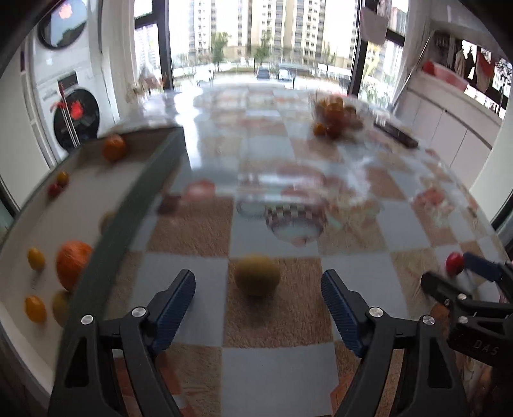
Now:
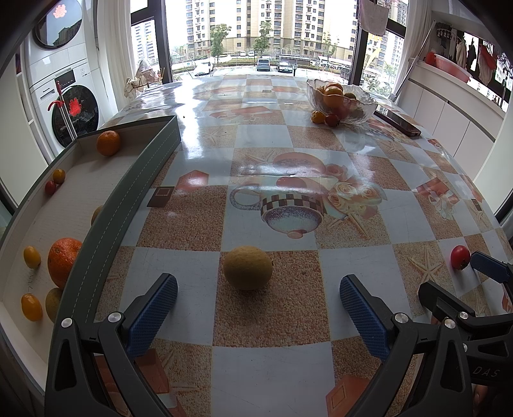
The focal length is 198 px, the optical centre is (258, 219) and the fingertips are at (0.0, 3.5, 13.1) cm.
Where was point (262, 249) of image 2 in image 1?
[269, 256]
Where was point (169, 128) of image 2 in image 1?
[174, 137]
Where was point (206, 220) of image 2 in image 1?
[214, 228]
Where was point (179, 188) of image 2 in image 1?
[187, 196]
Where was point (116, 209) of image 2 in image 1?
[124, 215]
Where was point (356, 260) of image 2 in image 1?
[355, 266]
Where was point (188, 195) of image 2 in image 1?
[196, 203]
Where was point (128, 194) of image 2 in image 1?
[135, 200]
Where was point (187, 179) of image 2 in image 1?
[194, 187]
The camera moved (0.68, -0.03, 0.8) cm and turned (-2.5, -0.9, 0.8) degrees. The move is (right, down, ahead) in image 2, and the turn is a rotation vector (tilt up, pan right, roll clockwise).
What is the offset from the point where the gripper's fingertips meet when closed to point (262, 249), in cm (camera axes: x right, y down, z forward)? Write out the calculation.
Match in image 1: (269, 256)
Lens distortion: small
Corrected for the turn = (269, 256) rotated by (2.5, 0.9, -0.8) degrees = (272, 247)
Shift in x = 272 - 262 = 10 px
Pixels from centre = 272 - 258 = 14 px
Depth = (focal length · move right - pixels from centre · move ahead) / shift = (198 · 0.68 - 14 · 0.8) / 10 = (134.64 - 11.2) / 10 = 123.44 / 10 = 12.3 cm
Right of the camera = (x - centre x) · depth / focal length = (262 - 258) · 12.3 / 198 = 0.2 cm
Down from the camera = (y - centre y) · depth / focal length = (249 - 219) · 12.3 / 198 = 1.9 cm
From the fingertips = (right, down, depth) - fingertips = (0.2, 1.9, 12.3) - (0.0, 3.5, 13.1) = (0.2, -1.6, -0.8) cm
Between the fingers? maybe
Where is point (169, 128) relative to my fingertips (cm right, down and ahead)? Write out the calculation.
Match in image 1: (174, 137)
Lens distortion: too large to triangulate
Estimated depth ≈ 18.3 cm
Right of the camera ≈ -9.6 cm
Down from the camera ≈ -9.8 cm
From the fingertips = (right, down, depth) - fingertips = (-9.6, -9.8, 18.3) - (0.0, 3.5, 13.1) = (-9.6, -13.3, 5.2) cm
Between the fingers? no
